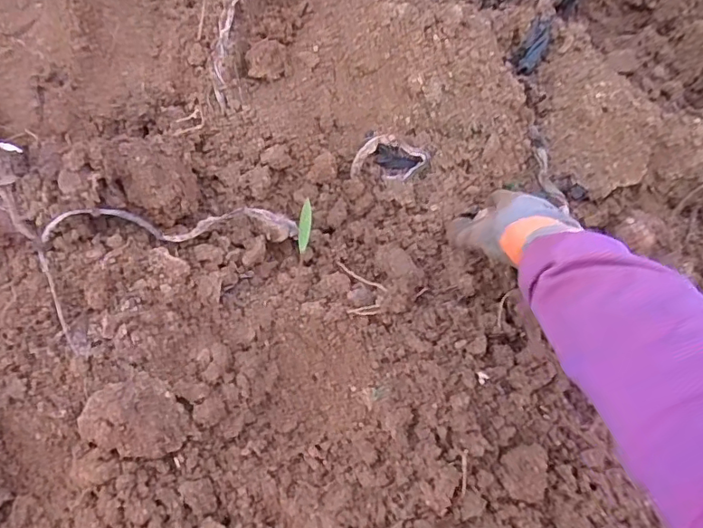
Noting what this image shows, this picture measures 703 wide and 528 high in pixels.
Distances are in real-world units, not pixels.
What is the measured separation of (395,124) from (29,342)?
0.45 meters

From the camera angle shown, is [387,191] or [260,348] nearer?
[260,348]

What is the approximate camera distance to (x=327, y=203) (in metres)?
0.63

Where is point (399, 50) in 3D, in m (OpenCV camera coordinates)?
(0.051, -0.234, 0.592)

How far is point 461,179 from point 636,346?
337 mm

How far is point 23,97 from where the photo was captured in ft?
2.08

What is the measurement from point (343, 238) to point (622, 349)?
33.3 cm

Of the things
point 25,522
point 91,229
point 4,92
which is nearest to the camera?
point 25,522

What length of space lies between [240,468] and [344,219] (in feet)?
0.96

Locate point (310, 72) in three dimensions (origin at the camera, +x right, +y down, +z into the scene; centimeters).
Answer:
(-5.1, -22.9, 63.7)

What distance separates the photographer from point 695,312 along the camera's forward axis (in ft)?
1.09

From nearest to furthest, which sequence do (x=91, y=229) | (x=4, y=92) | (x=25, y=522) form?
(x=25, y=522)
(x=91, y=229)
(x=4, y=92)

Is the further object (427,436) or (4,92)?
(4,92)

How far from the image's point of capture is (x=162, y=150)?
531mm

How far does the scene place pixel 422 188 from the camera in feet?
2.09

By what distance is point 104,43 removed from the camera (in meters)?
0.65

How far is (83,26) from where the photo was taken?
63.9 centimetres

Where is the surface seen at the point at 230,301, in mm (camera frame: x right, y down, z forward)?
(-131, 40, 557)

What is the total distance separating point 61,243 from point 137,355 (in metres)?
0.15

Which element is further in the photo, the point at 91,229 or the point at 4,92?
the point at 4,92

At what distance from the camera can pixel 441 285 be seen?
1.913ft

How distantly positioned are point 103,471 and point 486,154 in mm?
508

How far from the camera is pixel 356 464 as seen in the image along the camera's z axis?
48.2cm
